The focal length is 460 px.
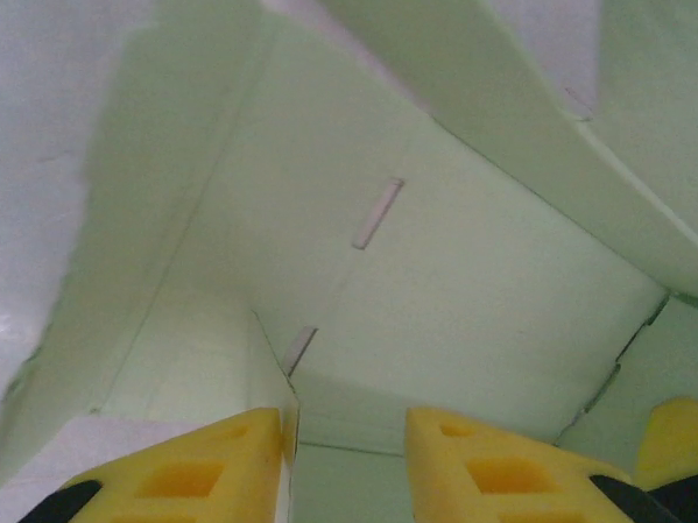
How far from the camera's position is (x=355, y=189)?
11.1 centimetres

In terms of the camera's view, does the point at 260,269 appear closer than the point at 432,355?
Yes

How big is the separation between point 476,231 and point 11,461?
0.131m

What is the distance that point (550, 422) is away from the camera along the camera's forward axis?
0.196 m

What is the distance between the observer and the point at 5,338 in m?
0.093

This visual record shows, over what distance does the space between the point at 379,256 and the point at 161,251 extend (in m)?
0.054

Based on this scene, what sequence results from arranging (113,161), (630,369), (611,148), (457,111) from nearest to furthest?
(113,161) < (457,111) < (611,148) < (630,369)

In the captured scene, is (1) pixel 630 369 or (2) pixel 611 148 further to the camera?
(1) pixel 630 369

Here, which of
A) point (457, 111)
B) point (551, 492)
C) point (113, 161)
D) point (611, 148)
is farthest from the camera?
point (611, 148)

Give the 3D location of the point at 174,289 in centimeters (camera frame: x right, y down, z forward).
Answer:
(-4.0, 0.6, 10.3)

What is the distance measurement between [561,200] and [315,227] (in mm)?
76

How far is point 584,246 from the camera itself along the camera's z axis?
15.5 centimetres

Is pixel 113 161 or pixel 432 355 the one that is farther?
pixel 432 355

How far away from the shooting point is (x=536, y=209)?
138 millimetres

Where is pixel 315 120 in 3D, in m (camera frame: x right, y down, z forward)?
(-0.007, -0.031, 0.100)

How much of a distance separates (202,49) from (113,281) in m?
0.051

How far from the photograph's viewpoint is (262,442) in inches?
2.94

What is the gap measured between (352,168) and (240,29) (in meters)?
0.038

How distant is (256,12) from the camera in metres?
0.087

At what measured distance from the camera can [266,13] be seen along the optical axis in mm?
87

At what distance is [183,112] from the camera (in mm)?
89

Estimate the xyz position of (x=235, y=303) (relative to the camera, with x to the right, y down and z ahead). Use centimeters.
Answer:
(-2.7, 1.0, 11.1)

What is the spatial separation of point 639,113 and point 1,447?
193 mm
